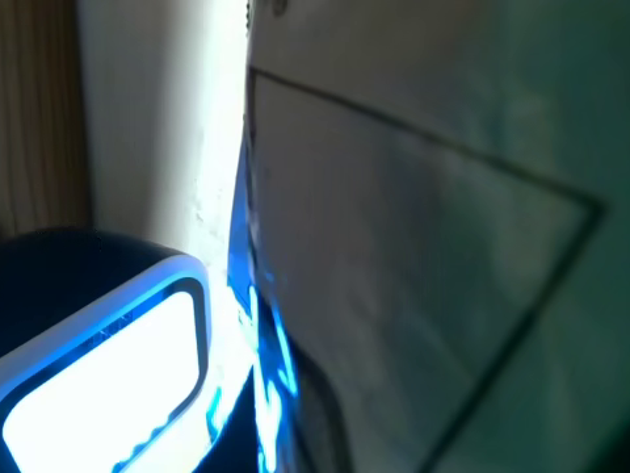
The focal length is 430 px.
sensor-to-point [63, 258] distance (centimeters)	14.6
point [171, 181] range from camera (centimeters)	21.7
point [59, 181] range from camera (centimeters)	20.4
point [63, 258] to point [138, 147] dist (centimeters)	8.4
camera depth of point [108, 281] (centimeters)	13.7
